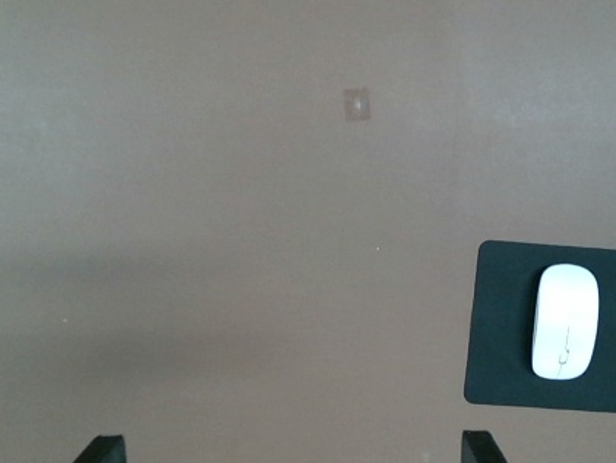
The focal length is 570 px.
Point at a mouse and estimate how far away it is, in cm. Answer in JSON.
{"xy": [566, 299], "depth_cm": 53.3}
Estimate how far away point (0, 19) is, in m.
0.52
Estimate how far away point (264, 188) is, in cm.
53.7
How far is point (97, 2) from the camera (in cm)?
51.7
